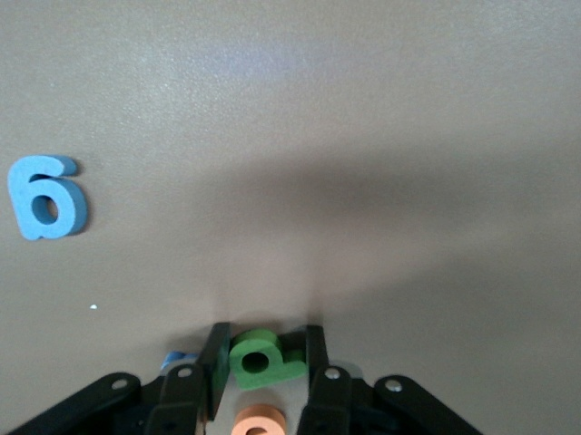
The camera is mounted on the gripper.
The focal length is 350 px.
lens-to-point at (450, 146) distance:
139 mm
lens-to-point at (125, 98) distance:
135 mm
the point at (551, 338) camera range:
158 mm
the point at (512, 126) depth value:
138 mm
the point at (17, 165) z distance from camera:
131 mm
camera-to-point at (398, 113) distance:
137 mm
